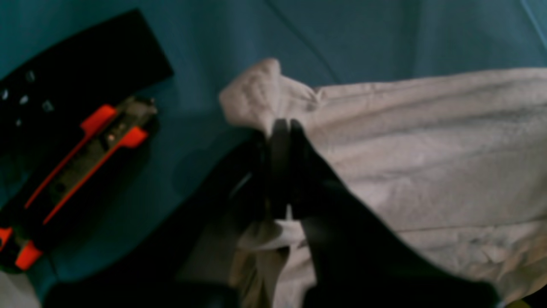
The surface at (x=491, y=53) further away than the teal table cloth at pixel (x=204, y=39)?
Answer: Yes
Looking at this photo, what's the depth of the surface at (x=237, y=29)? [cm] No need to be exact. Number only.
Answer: 15
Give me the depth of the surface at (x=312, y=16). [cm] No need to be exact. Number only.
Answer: 16
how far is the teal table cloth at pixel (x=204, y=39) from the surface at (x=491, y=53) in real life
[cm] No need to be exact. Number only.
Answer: 22
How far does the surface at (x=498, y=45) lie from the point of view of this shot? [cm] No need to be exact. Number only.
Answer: 18
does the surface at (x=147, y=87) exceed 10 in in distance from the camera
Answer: No
